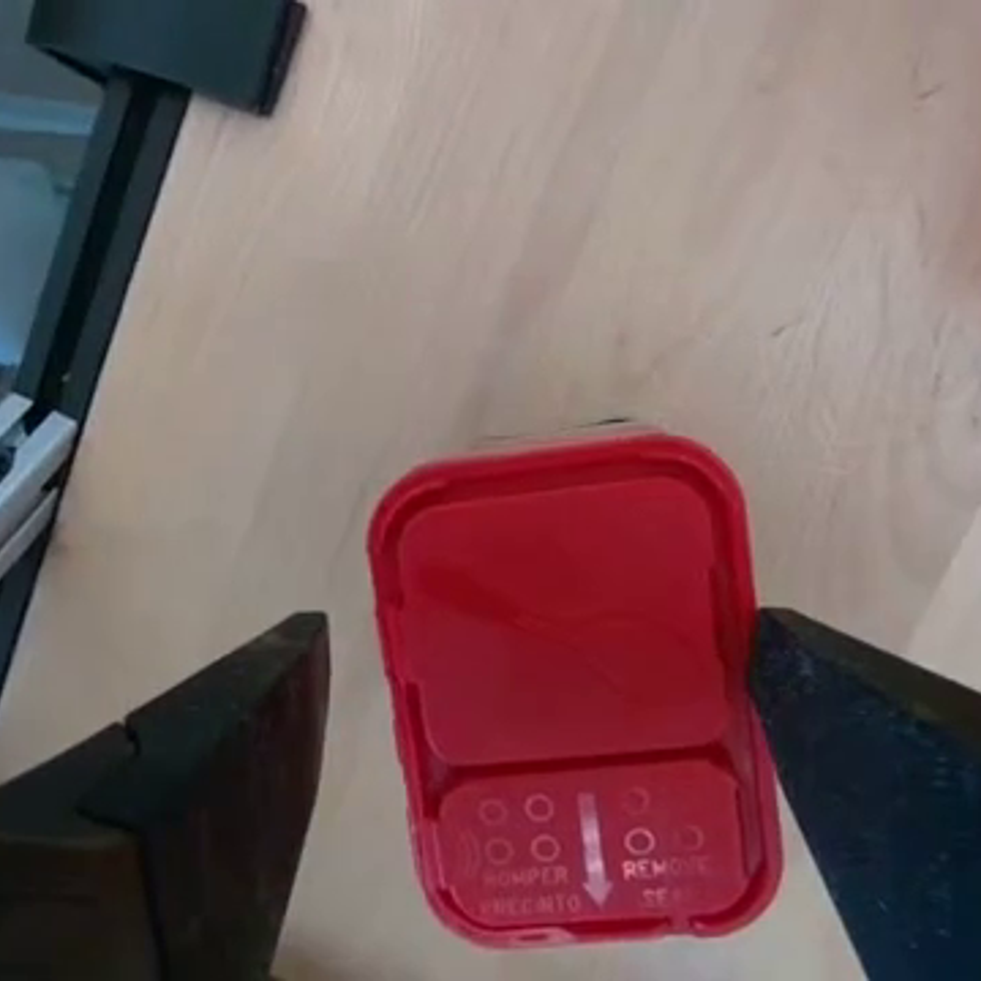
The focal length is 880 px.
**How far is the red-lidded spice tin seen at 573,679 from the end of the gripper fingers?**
0.3 inches

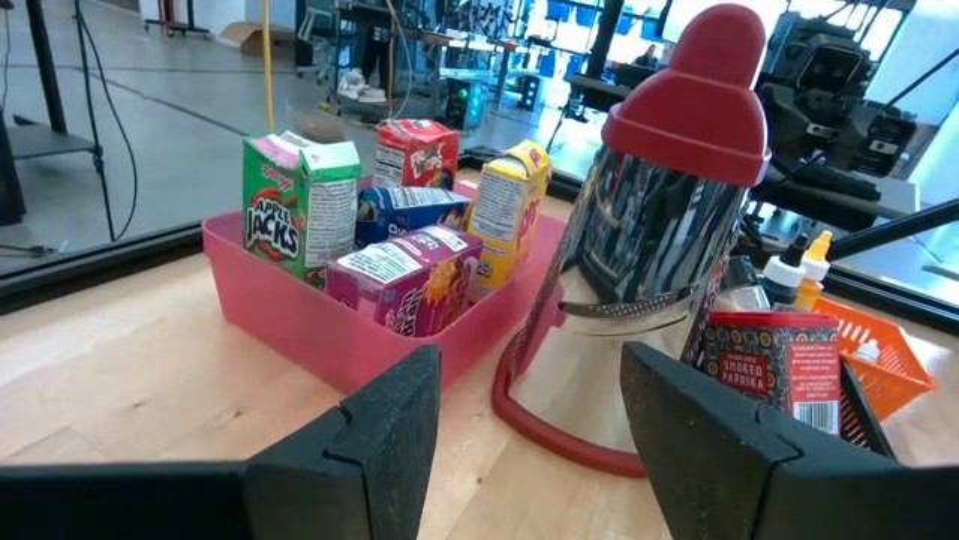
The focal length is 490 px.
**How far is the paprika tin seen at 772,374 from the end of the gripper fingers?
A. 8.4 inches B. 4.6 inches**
A.

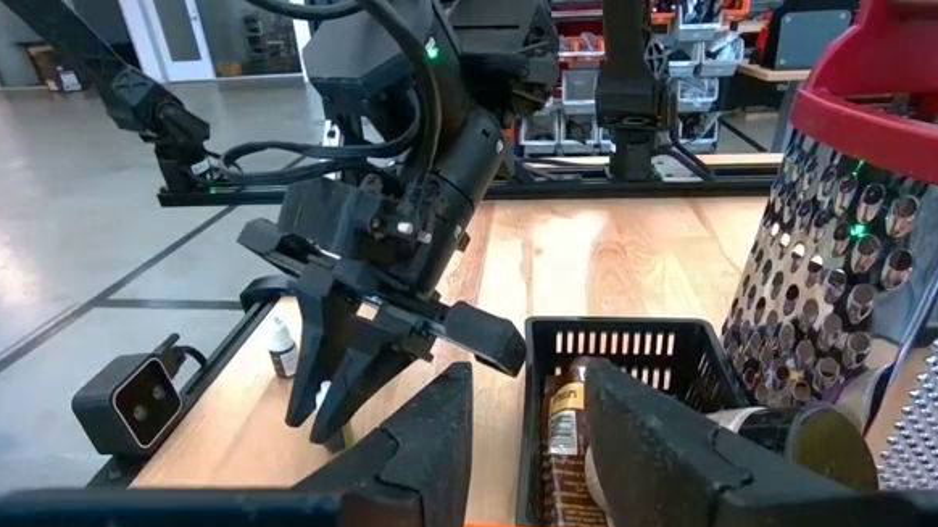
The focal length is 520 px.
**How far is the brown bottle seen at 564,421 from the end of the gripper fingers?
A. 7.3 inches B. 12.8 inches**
A.

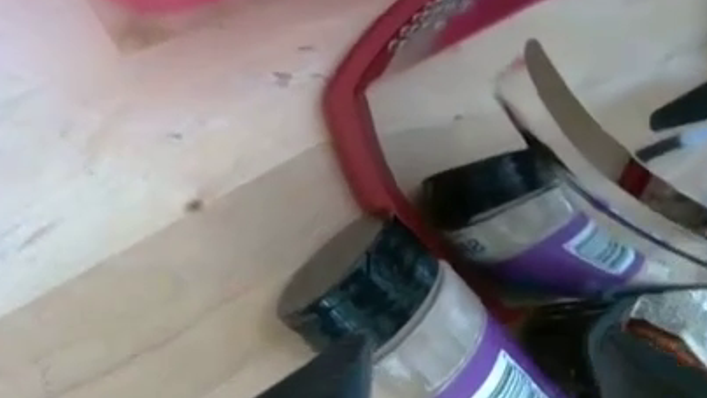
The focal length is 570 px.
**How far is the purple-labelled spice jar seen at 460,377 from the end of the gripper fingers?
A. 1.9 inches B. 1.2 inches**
A.

